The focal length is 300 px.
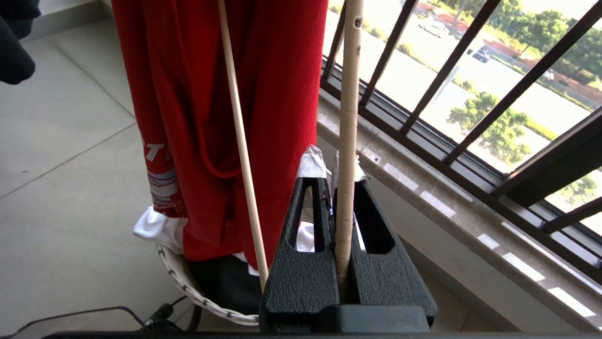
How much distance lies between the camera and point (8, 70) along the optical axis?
45.3 cm

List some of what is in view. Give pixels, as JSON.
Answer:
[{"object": "cable", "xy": [104, 309]}, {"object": "hanger", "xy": [349, 117]}, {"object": "garment", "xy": [197, 94]}]
